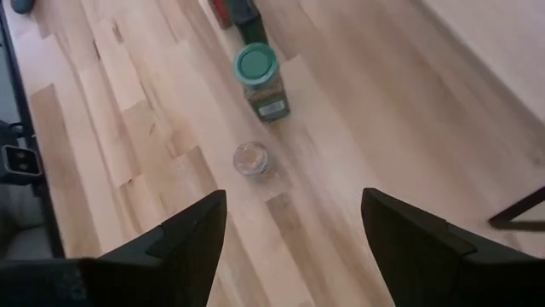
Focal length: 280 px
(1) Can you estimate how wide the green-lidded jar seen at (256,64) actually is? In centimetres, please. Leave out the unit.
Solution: 3.5
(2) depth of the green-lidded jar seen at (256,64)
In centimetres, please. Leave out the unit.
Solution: 26.6
